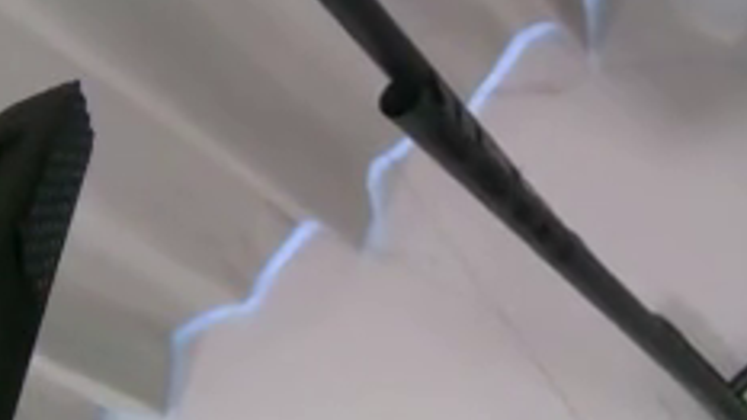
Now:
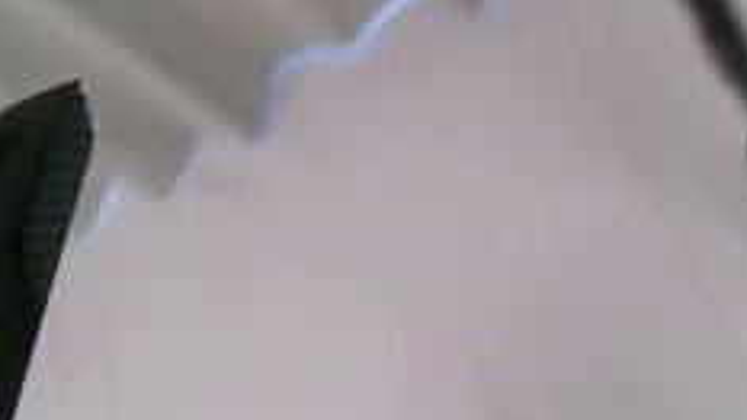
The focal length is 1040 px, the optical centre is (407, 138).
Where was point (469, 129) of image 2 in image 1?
[373, 363]
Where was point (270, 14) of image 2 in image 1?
[162, 284]
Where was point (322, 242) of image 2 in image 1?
out of view
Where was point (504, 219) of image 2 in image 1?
out of view
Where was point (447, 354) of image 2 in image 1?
out of view
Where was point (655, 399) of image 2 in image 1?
out of view
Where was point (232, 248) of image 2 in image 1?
out of view
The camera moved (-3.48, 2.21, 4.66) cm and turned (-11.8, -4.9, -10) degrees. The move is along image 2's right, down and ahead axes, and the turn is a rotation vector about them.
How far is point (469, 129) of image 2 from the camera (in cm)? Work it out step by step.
Match in image 1: (373, 363)
Lens distortion: small
With the camera's turn undone = (373, 363) rotated by (11.8, 4.9, 10) degrees = (442, 145)
Parallax in x = 442 − 469 = -27 px
Pixels from centre = 442 − 407 = 35 px
Depth = (focal length × move right − pixels from centre × move ahead) / parallax = (1040 × (-3.48) − 35 × 4.66) / (-27) = (-3619.2 − 163.1) / (-27) = -3782.3 / (-27) = 140.1 cm
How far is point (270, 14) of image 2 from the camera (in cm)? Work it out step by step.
Match in image 1: (162, 284)
Lens distortion: small
With the camera's turn undone = (162, 284) rotated by (11.8, 4.9, 10) degrees = (252, 33)
Parallax in y = 33 − 14 = 19 px
Pixels from centre = 33 − 138 = -105 px
Depth = (focal length × move down − pixels from centre × move ahead) / parallax = (1040 × 2.21 − (-105) × 4.66) / 19 = (2298.4 − (-489.3)) / 19 = 2787.7 / 19 = 146.7 cm
